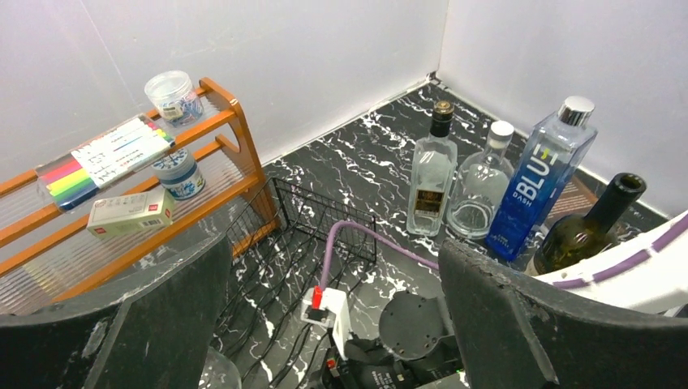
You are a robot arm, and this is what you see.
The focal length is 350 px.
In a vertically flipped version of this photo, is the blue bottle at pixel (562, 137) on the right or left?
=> right
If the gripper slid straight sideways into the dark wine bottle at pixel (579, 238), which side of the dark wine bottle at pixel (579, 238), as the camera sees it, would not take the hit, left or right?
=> right
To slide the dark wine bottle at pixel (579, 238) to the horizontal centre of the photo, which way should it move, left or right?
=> left
